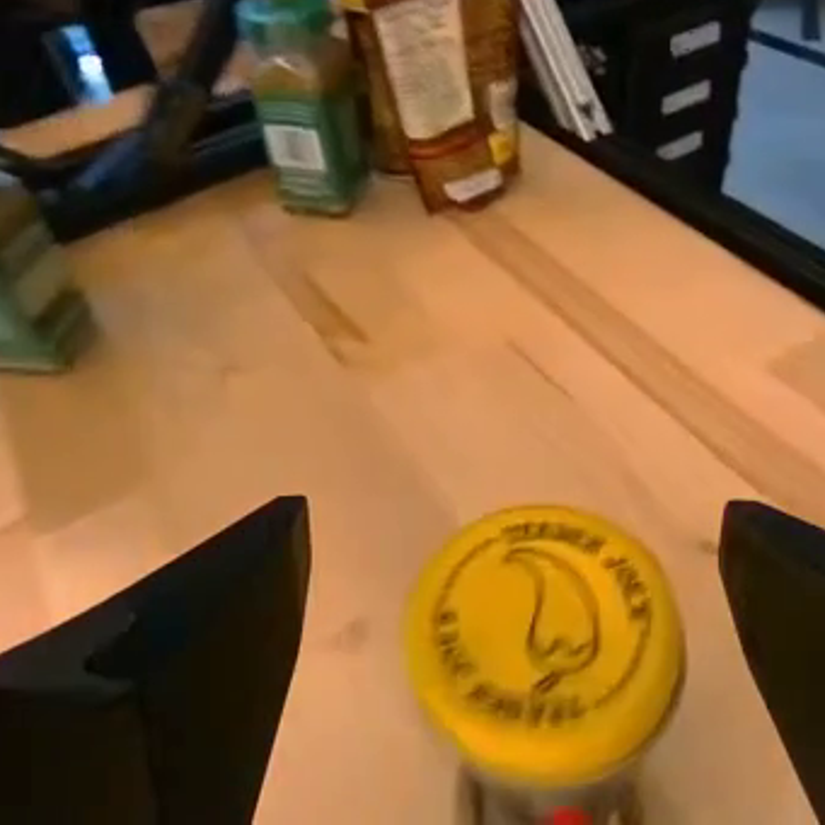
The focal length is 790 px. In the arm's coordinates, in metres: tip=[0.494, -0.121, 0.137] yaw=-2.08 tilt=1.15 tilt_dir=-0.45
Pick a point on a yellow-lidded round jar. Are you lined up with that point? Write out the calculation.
Yellow-lidded round jar: pixel (545, 644)
Spot straight below the gripper: (512, 644)
Gap right in the image ≈ 0.006 m
Gap up in the image ≈ 0.000 m
Image right, in the arm's axes = (cos(yaw), sin(yaw)) = (cos(-2.08), sin(-2.08)) = (-0.487, -0.873)
Image up, in the arm's axes = (-sin(yaw), cos(yaw)) = (0.873, -0.487)
Move = gap right × image right + gap up × image up = 0.006 × (-0.487, -0.873) + 0.000 × (0.873, -0.487) = (-0.003, -0.005) m
Goal = tip + move = (0.494, -0.121) + (-0.003, -0.005) = (0.491, -0.126) m
Length of the move = √((-0.003)² + (-0.005)²) = 0.006 m
Lined up (within 0.02 m)? 0.006 < 0.02, so yes
